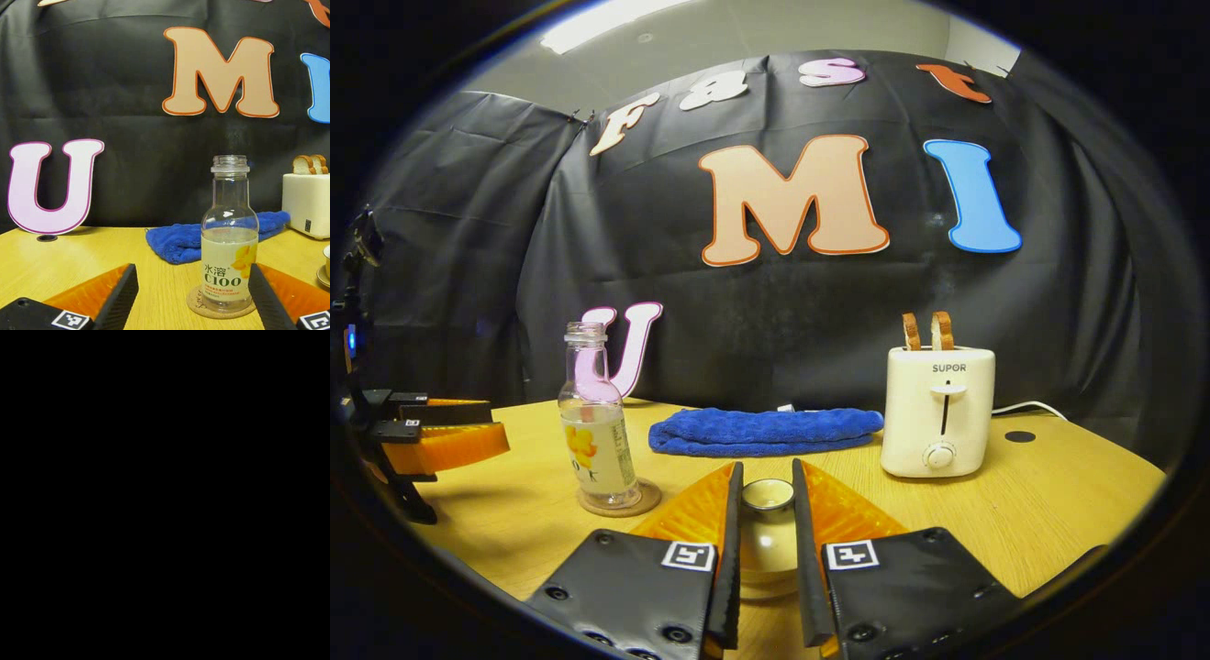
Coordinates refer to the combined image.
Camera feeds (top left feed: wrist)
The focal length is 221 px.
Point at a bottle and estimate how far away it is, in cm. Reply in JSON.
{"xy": [229, 243], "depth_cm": 19.3}
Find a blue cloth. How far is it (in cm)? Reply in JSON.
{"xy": [185, 242], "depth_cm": 38.0}
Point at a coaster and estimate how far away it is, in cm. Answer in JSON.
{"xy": [221, 308], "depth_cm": 20.1}
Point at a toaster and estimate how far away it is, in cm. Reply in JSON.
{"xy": [319, 203], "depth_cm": 41.1}
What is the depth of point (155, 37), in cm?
55.0
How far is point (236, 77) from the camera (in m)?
0.60
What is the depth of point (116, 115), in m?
0.55
